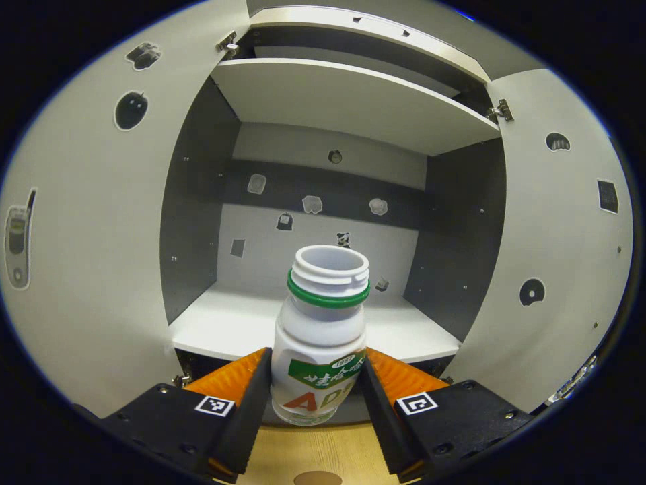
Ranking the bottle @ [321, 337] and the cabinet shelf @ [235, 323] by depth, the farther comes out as the cabinet shelf.
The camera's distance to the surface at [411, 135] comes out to 39.5 cm.
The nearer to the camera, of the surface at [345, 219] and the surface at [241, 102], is the surface at [241, 102].
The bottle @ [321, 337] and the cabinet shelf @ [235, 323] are 27.6 cm apart.
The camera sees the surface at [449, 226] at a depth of 40.6 cm.
